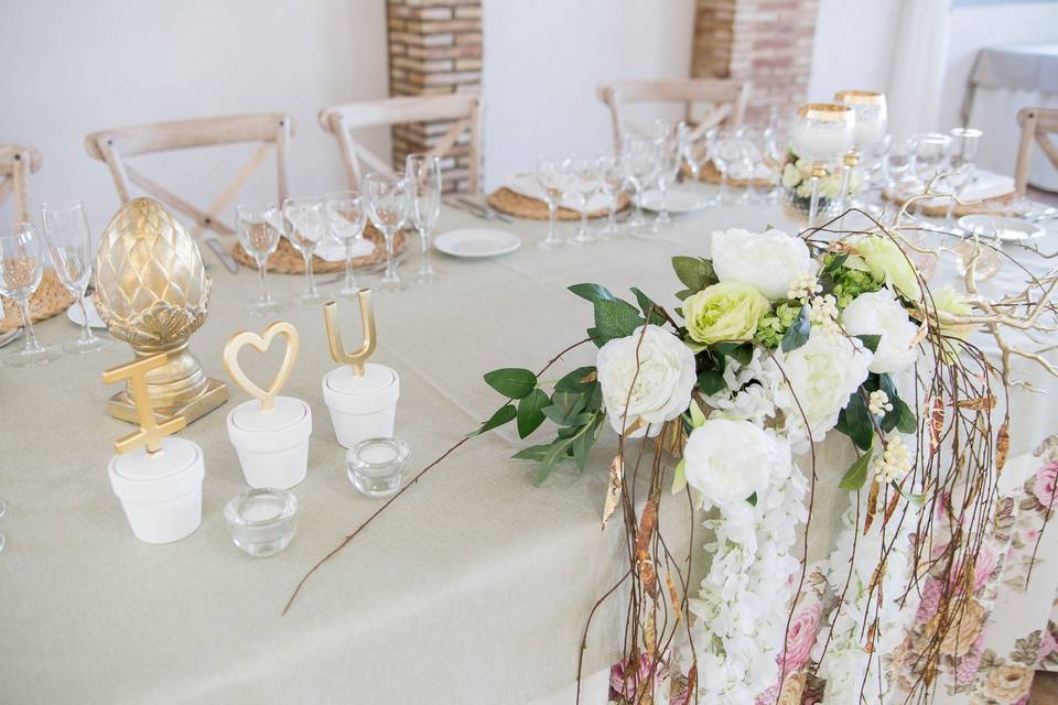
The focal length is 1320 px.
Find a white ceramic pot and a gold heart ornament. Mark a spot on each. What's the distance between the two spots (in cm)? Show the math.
White ceramic pot: at (160, 489), depth ≈ 126.1 cm
Gold heart ornament: at (261, 348), depth ≈ 133.4 cm
Offset across the image ≈ 15.8 cm
Depth offset = 133.4 - 126.1 = 7.3 cm
Straight-line distance = √(offset across the image² + depth offset²) = √(15.8² + 7.3²) = 17.4 cm
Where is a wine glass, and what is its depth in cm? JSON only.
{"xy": [72, 262], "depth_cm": 167.2}
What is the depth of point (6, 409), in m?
1.548
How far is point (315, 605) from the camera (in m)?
1.223
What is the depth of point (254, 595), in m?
1.230
